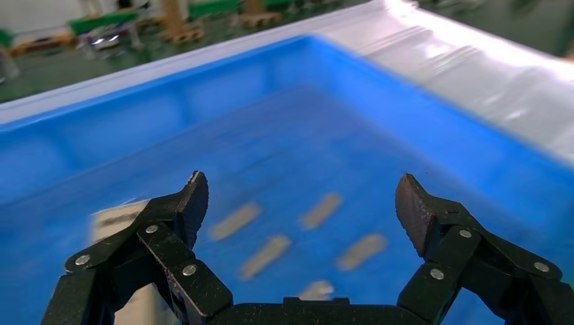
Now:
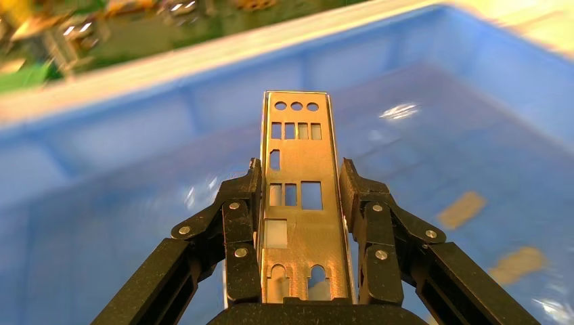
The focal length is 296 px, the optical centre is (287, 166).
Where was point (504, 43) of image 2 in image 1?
[353, 66]
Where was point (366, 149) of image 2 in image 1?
[244, 165]
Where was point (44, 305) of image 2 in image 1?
out of view
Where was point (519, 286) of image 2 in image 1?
[363, 269]
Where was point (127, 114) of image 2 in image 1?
out of view
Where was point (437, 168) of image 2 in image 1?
[306, 176]
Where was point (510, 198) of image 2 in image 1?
[364, 195]
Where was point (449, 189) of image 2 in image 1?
[314, 193]
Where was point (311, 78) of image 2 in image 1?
[192, 103]
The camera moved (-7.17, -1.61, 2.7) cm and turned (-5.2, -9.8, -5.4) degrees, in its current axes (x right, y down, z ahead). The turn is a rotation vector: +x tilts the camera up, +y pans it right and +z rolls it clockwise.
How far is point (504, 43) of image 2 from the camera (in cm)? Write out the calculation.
In image 1: (353, 66)
Lens distortion: small
Corrected for the turn = (353, 66) rotated by (5.2, 9.8, 5.4) degrees = (424, 38)
Shift in x = 424 - 504 = -80 px
Pixels from centre = 424 - 287 = 137 px
Depth = (focal length × move right - pixels from centre × move ahead) / shift = (296 × (-7.17) - 137 × 2.7) / (-80) = (-2122.32 - 369.9) / (-80) = -2492.22 / (-80) = 31.2 cm
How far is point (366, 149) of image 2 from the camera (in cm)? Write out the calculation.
In image 1: (244, 165)
Lens distortion: small
Corrected for the turn = (244, 165) rotated by (5.2, 9.8, 5.4) degrees = (296, 137)
Shift in x = 296 - 366 = -70 px
Pixels from centre = 296 - 287 = 9 px
Depth = (focal length × move right - pixels from centre × move ahead) / shift = (296 × (-7.17) - 9 × 2.7) / (-70) = (-2122.32 - 24.3) / (-70) = -2146.62 / (-70) = 30.7 cm
